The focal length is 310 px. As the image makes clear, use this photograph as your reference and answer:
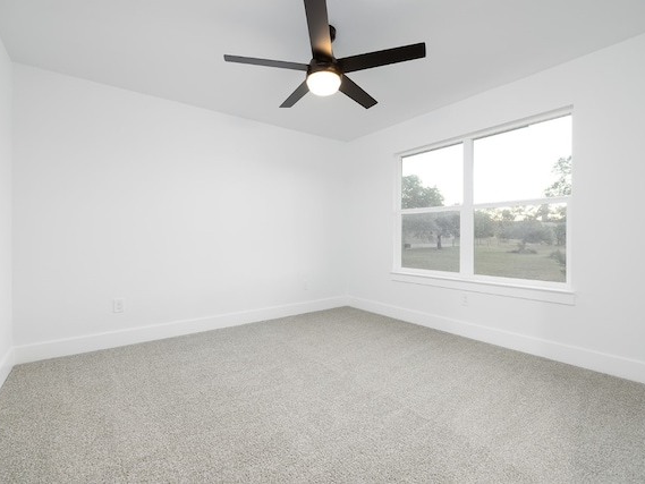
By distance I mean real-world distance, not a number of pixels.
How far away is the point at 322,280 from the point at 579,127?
3192 mm

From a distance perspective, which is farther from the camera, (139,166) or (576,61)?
(139,166)

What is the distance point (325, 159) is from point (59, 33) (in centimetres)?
307

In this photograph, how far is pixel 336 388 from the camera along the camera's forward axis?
214cm

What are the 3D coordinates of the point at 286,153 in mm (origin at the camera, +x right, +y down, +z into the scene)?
(-490, -1175, 4105)

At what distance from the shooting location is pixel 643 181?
2.28 metres

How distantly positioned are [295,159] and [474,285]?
2671 mm

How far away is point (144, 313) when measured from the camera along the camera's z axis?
3.05 m

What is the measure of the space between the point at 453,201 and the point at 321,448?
2940mm

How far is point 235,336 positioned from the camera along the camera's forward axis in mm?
3232

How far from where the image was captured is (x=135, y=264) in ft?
9.88

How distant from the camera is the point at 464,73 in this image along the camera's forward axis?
274cm

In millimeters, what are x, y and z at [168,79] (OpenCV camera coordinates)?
(-1407, -1473, 2775)

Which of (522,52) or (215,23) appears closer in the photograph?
(215,23)

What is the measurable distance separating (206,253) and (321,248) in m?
1.64

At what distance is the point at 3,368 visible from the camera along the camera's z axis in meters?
2.16

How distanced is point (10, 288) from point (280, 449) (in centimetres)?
256

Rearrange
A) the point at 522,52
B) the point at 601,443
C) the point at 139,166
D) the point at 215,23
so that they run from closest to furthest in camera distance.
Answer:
the point at 601,443 → the point at 215,23 → the point at 522,52 → the point at 139,166

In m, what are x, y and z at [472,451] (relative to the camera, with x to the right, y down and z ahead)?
(0.72, 1.02, 1.52)

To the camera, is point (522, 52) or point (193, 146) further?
point (193, 146)

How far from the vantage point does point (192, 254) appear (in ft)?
11.0

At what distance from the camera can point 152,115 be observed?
3.09 metres

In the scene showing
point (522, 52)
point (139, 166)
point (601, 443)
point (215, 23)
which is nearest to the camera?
point (601, 443)
